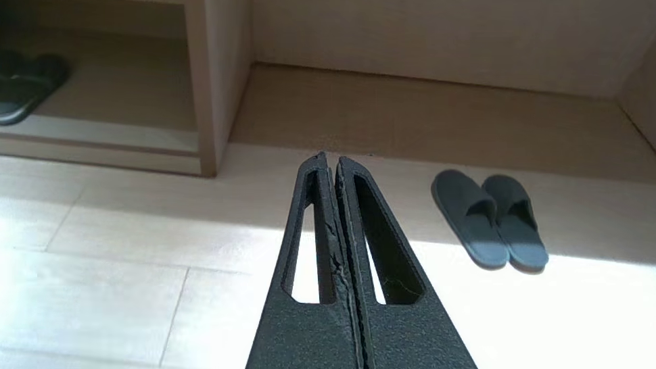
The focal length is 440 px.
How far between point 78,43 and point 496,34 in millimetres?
1219

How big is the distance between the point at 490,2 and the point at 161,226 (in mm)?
1054

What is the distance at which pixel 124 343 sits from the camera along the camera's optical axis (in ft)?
2.361

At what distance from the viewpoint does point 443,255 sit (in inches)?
36.95

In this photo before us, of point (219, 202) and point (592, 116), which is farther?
point (592, 116)

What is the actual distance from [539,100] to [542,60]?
0.122m

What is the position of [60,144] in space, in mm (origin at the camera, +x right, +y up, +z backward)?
(-612, 91, -952)

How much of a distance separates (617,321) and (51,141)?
1243 mm

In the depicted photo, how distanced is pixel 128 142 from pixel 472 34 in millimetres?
1003

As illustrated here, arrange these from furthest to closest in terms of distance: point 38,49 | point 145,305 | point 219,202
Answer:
1. point 38,49
2. point 219,202
3. point 145,305

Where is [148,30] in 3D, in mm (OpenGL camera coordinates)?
(-545, 466, -1280)

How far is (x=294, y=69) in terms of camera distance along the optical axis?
1.376m

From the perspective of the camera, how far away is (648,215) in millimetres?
1090

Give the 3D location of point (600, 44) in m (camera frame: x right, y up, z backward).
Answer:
(0.790, 0.407, -1.315)

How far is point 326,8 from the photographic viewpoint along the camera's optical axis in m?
1.259

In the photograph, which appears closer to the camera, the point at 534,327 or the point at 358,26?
the point at 534,327

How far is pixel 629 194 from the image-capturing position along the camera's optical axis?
113.4cm

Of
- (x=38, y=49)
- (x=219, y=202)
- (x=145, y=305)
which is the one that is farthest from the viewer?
(x=38, y=49)

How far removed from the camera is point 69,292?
0.770 metres

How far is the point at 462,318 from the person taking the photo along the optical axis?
32.96 inches

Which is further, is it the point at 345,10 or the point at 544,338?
the point at 345,10

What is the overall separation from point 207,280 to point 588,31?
4.086 feet

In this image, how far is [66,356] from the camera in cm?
69.3
